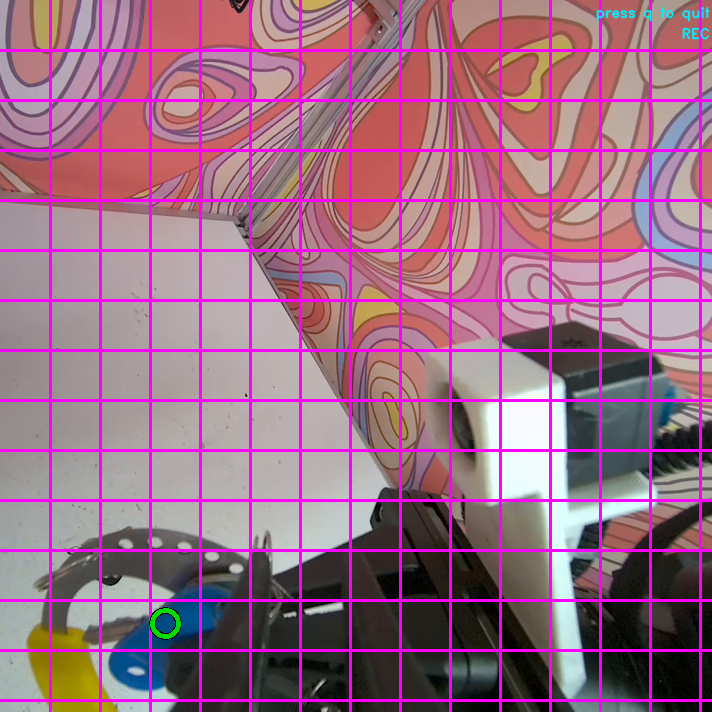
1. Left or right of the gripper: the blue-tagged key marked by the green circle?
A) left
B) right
A)
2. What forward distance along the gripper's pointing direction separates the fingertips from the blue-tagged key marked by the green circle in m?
0.008 meters
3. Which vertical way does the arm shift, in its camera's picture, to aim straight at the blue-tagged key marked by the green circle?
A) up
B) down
B)
